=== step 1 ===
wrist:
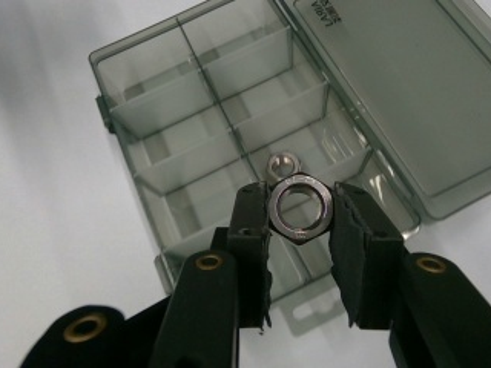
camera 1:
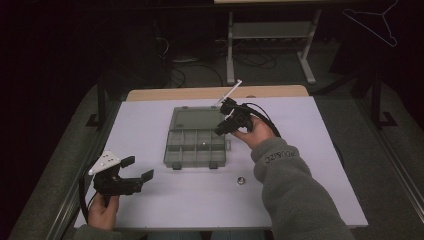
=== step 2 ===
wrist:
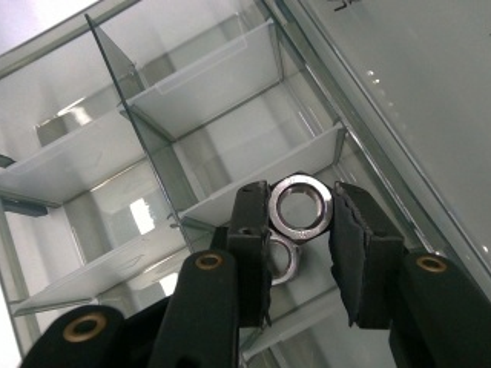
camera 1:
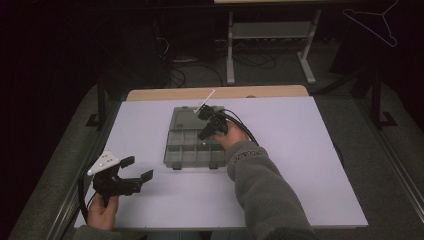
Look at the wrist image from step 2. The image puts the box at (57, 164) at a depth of 13.9 cm.
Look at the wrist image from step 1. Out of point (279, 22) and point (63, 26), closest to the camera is point (279, 22).
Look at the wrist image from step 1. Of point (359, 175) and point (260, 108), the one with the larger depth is point (260, 108).
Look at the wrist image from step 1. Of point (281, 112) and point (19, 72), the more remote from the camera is point (19, 72).
